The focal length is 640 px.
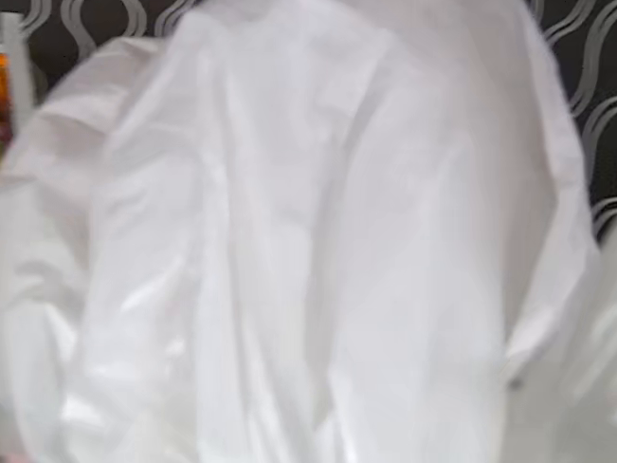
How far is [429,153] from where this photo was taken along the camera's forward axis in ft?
0.262

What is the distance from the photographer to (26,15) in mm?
578

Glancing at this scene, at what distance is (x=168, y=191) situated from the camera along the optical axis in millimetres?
84

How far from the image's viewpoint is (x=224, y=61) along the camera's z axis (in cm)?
8.4
